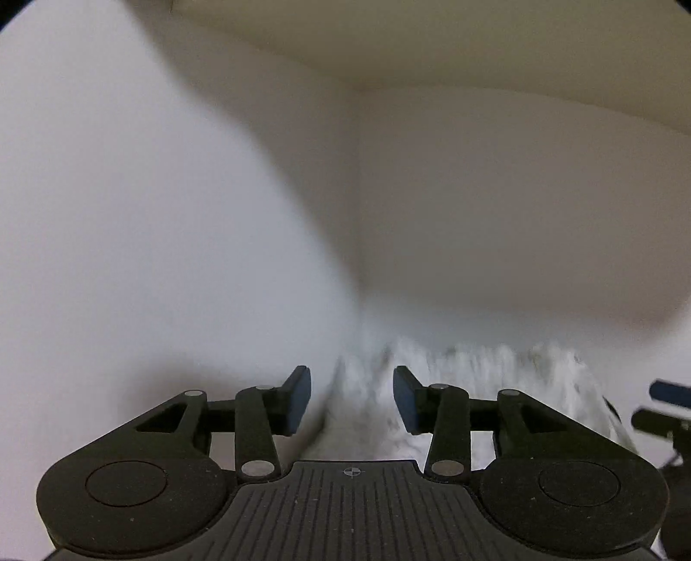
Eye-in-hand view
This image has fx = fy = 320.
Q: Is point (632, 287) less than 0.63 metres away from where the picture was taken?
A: yes
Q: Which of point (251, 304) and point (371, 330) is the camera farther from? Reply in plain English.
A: Farther: point (371, 330)
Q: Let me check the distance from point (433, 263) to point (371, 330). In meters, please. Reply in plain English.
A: ~0.103 metres
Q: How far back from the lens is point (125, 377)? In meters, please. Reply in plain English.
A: It's roughly 0.094 metres from the lens.
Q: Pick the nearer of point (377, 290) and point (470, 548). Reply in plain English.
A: Point (470, 548) is nearer.
